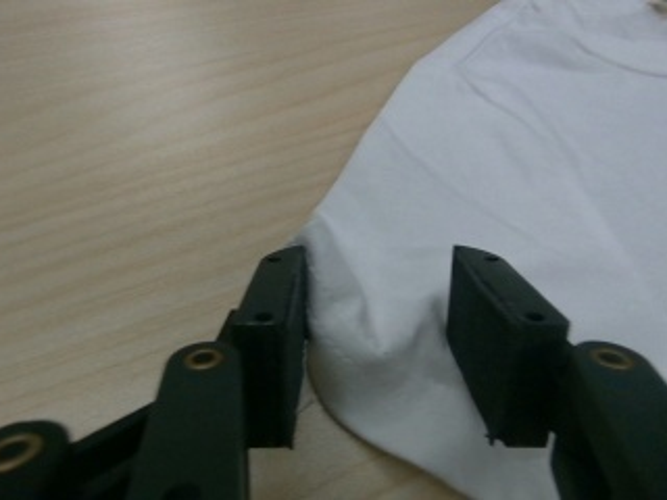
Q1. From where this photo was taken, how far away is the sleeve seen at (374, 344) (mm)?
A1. approx. 90 millimetres

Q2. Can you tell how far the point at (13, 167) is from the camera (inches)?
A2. approx. 5.3 inches

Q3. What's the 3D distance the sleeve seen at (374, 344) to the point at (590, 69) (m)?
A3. approx. 0.163 metres

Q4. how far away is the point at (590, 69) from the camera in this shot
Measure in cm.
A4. approx. 18.2 centimetres

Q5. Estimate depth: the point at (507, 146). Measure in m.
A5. approx. 0.154 metres

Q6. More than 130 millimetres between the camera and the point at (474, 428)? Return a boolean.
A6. false

